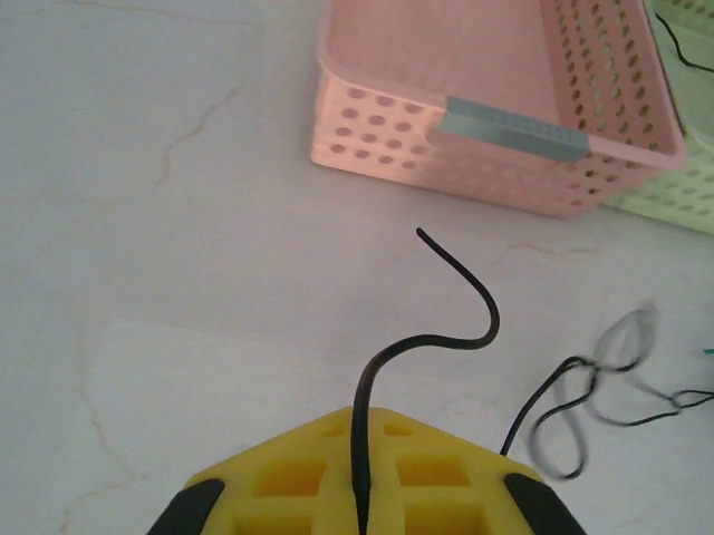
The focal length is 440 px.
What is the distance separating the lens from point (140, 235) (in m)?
0.232

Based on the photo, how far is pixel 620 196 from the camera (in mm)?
306

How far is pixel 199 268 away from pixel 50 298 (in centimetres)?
6.9

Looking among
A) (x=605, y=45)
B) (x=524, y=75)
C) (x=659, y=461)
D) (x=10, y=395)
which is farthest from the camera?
(x=524, y=75)

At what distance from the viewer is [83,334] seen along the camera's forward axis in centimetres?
20.6

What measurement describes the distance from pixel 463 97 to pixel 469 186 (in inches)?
3.71

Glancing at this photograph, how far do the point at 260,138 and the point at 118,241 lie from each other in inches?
4.10

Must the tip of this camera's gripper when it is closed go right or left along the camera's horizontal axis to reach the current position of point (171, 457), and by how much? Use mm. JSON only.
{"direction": "left", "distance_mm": 85}

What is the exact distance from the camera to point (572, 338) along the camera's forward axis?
0.271m

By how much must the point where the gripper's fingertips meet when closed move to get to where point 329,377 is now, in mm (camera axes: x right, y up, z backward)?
(-16, -22, -132)

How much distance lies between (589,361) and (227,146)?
0.258 metres

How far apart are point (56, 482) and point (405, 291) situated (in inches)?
7.35

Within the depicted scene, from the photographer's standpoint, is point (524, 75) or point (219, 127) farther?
point (524, 75)

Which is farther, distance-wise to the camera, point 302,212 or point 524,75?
point 524,75

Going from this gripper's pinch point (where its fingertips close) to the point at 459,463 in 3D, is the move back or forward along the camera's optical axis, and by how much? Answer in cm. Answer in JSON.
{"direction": "back", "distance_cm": 2.4}

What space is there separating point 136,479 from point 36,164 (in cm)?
17.3

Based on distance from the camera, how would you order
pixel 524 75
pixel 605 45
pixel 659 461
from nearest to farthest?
pixel 659 461 → pixel 605 45 → pixel 524 75

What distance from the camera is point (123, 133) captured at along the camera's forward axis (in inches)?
10.00

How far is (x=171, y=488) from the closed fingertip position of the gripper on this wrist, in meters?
0.141

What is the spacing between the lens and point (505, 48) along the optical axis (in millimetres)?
367

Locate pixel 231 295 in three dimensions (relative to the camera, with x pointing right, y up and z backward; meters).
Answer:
(-0.066, -0.015, -0.231)

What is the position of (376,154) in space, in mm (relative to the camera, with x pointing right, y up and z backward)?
(11, 65, -255)

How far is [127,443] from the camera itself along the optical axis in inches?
7.57

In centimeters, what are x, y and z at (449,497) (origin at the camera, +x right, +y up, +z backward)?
(1.2, -3.1, -5.9)

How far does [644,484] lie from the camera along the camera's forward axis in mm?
242

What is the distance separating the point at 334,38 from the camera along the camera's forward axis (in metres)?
0.322

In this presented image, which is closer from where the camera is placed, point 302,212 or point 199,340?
point 199,340
